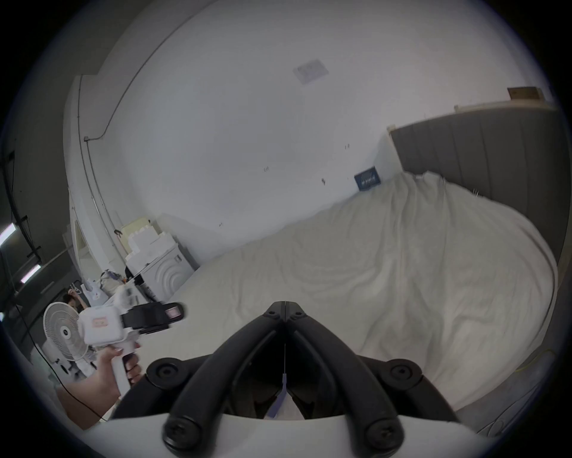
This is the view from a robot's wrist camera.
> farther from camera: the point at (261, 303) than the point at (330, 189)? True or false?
False.
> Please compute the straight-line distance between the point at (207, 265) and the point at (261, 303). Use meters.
~1.10 m.
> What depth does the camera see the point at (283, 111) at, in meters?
~1.04 m.
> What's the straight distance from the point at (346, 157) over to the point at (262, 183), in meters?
~0.67 m.
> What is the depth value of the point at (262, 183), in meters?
~1.29 m.
